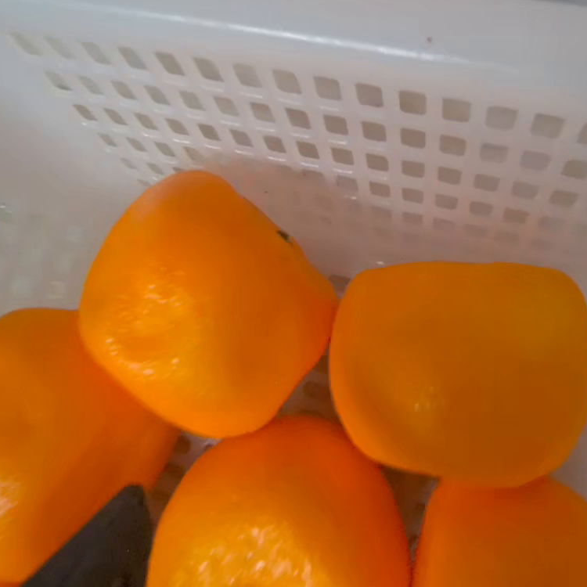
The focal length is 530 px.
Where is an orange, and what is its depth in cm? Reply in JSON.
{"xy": [209, 306], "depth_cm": 13.2}
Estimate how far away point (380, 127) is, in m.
0.143
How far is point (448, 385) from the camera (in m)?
0.126
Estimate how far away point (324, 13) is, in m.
0.120
